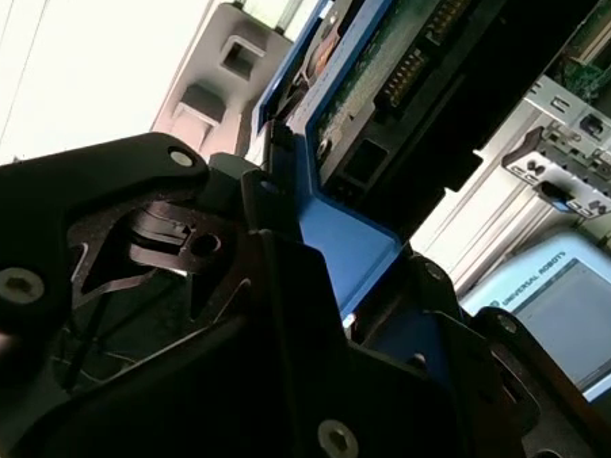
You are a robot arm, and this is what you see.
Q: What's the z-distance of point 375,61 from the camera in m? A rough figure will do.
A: roughly 0.14 m
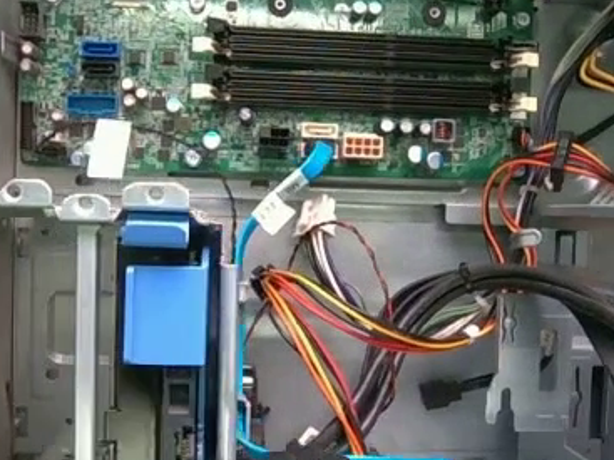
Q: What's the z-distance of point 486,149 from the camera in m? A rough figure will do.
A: roughly 0.33 m
